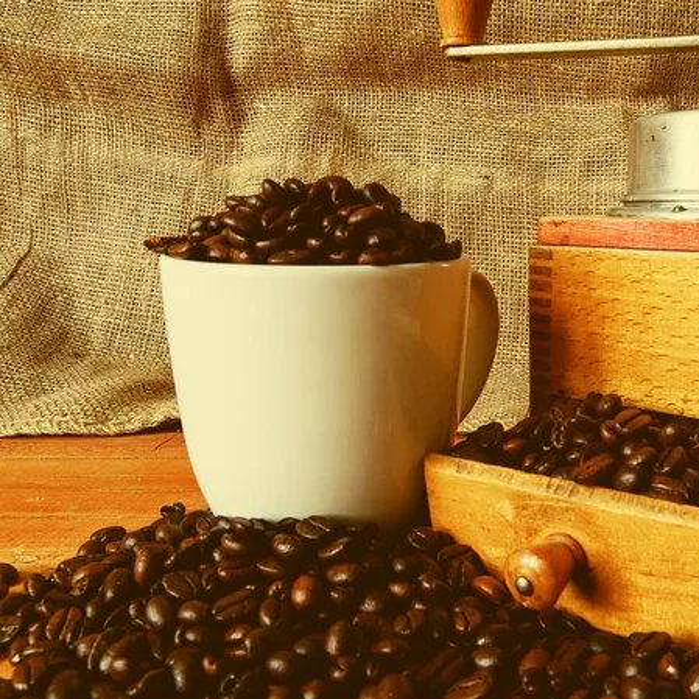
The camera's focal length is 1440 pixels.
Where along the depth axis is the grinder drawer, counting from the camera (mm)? 428
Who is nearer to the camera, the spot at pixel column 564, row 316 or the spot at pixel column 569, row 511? spot at pixel column 569, row 511
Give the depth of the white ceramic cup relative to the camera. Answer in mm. 459
